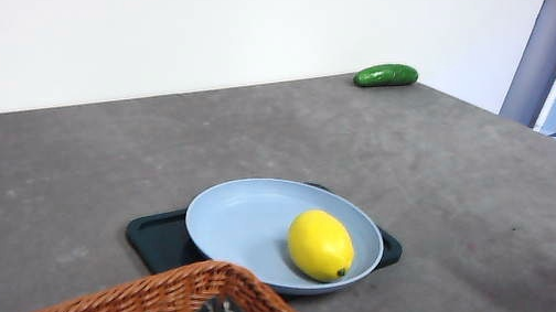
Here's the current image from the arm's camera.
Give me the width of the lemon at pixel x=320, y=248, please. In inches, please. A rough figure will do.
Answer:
3 inches.
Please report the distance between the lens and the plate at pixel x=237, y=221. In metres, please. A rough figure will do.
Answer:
0.56 metres.
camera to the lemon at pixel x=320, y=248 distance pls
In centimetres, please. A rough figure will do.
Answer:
46 centimetres.
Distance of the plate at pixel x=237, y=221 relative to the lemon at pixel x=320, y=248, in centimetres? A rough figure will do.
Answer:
13 centimetres.
